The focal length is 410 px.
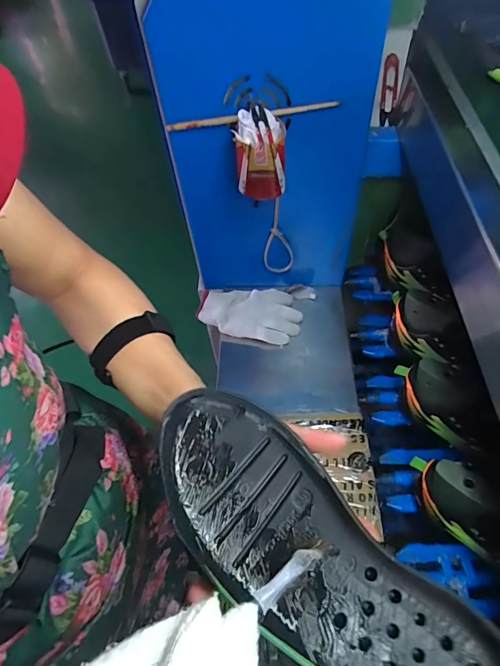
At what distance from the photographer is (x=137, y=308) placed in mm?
403

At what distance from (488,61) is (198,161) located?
40.6 centimetres

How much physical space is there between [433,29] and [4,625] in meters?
0.833

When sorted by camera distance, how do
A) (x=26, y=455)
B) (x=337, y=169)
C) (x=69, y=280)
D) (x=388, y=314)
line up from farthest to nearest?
1. (x=388, y=314)
2. (x=337, y=169)
3. (x=69, y=280)
4. (x=26, y=455)

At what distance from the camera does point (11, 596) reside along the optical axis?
28.4 cm

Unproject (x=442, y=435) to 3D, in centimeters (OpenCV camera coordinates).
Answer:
(30.0, 16.0, 60.5)

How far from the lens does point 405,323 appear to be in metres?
0.693

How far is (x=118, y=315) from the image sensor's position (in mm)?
395

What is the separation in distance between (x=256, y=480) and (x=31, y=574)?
17.0 cm

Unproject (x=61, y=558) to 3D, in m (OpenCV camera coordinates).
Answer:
(-0.142, 0.173, 0.326)

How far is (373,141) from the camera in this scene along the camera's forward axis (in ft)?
1.917

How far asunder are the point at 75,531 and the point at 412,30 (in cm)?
64.7

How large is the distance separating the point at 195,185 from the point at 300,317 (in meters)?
0.287

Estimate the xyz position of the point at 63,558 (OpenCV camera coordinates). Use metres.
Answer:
(-0.140, 0.172, 0.326)

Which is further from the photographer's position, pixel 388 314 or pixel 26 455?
pixel 388 314

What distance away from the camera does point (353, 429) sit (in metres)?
0.631

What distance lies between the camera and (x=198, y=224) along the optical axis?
2.503ft

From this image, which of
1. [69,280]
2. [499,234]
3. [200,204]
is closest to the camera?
[499,234]

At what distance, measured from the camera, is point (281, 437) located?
0.934 feet

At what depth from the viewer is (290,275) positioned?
81.6 centimetres

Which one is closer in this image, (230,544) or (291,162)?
(230,544)

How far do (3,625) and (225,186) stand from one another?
58.5cm

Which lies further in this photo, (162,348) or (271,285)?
(271,285)
